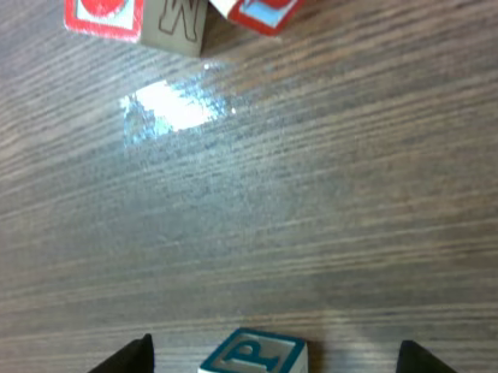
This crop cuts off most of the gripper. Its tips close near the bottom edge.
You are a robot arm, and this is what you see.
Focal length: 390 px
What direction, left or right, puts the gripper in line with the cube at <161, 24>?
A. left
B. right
A.
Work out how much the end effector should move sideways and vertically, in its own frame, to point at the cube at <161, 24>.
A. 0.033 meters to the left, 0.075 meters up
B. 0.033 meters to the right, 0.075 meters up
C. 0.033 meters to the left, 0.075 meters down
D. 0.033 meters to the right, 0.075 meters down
A.
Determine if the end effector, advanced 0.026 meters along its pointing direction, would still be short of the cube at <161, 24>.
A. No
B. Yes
B.
